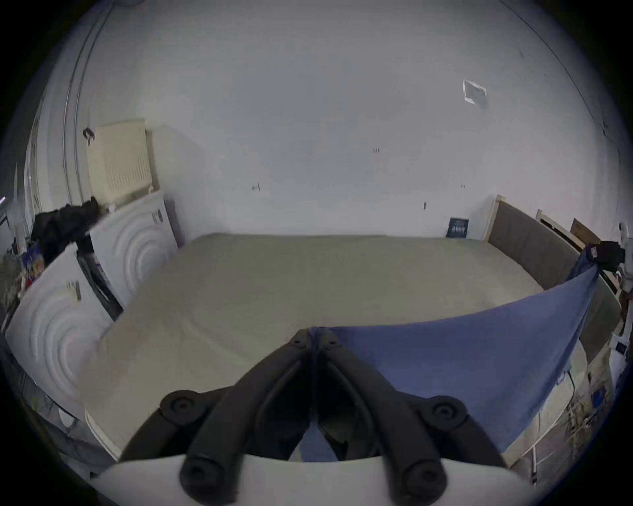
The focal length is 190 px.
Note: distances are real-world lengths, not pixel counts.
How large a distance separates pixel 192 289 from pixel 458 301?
1.005 metres

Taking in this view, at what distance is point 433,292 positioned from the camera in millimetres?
598

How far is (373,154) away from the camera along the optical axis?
2.765ft

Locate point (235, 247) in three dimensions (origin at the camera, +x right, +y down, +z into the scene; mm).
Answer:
(-416, -31, 900)

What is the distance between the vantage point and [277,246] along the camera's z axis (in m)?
0.903

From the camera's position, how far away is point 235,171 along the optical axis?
0.903m

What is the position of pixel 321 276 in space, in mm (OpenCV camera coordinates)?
(19, 86, 702)

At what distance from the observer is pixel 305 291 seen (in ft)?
2.067

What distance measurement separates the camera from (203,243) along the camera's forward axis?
92.7 centimetres

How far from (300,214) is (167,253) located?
2.802 ft

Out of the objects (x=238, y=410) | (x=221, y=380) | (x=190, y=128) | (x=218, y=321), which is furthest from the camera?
(x=190, y=128)

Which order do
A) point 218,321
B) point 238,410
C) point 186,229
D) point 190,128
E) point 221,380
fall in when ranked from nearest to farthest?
point 238,410 < point 221,380 < point 218,321 < point 190,128 < point 186,229

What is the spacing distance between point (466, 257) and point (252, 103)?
4.514 feet

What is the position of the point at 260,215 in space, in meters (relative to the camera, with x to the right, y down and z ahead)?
(-0.321, -0.218, 1.030)

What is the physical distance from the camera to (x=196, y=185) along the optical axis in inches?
36.79

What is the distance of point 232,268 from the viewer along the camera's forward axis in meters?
0.740

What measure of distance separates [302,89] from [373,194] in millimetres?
670

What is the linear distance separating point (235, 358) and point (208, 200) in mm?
946

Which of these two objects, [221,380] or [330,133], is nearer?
[221,380]

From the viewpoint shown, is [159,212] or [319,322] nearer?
[319,322]

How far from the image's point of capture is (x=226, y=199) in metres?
0.981

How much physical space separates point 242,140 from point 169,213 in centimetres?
72.8

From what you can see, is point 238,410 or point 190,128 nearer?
point 238,410
